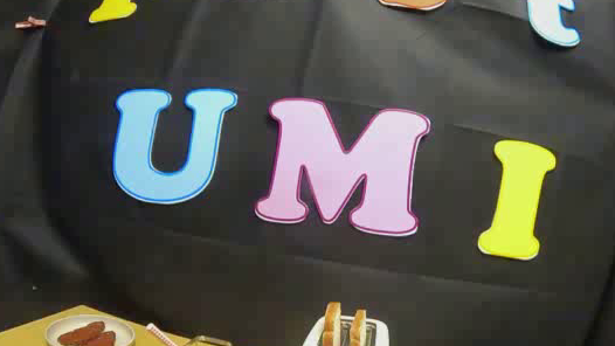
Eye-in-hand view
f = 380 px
How far off is the white plate at (90, 338) from whoever took this picture? 62.7 centimeters
Depth reading at pixel (489, 203)? 74.9 centimeters
What's the range from the camera to the striped straw at (163, 338)? 48.3 centimeters
Which of the two, pixel (365, 135) or pixel (163, 18), is further from the camera? pixel (163, 18)
what's the gap in depth from pixel (499, 282) to pixel (128, 159) 17.3 centimeters
